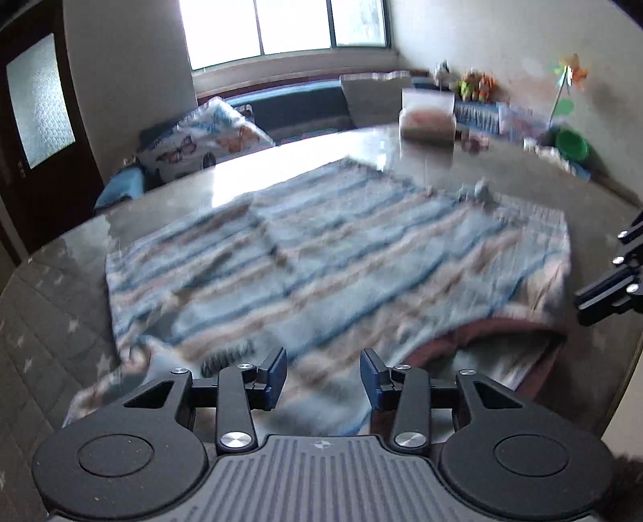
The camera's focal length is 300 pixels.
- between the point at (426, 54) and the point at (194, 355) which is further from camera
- the point at (426, 54)
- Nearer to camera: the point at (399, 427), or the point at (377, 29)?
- the point at (399, 427)
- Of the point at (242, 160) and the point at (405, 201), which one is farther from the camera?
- the point at (242, 160)
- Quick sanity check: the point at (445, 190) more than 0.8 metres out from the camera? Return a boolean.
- false
